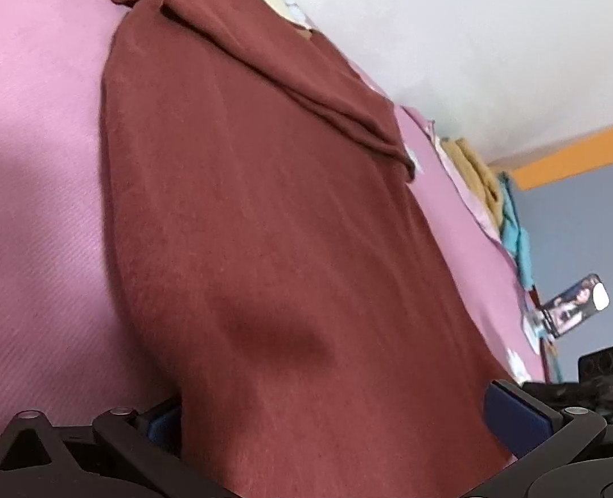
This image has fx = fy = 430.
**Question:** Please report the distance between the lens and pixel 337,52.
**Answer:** Roughly 52.6cm.

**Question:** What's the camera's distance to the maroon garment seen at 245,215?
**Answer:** It's about 22.4cm away.

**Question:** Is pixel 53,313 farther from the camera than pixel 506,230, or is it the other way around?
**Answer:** Pixel 506,230 is the more distant one.

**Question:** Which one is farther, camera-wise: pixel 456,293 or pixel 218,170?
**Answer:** Pixel 456,293 is the farther one.

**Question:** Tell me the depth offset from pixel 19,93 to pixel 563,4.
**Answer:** Estimated 50.1cm.

